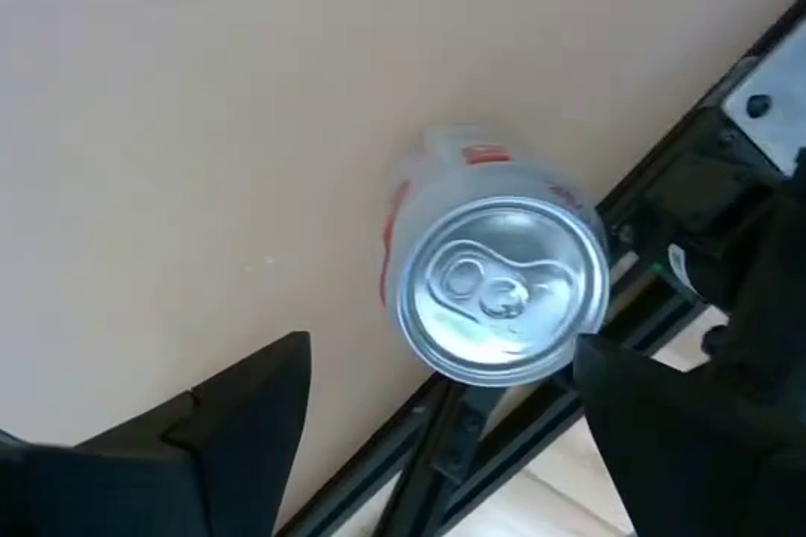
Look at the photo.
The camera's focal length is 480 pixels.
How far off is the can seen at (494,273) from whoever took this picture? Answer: 0.120 meters from the camera.
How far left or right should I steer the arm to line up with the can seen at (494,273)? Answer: Close to 0.014 meters right.
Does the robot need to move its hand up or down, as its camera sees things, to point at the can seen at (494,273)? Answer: In the picture, up.
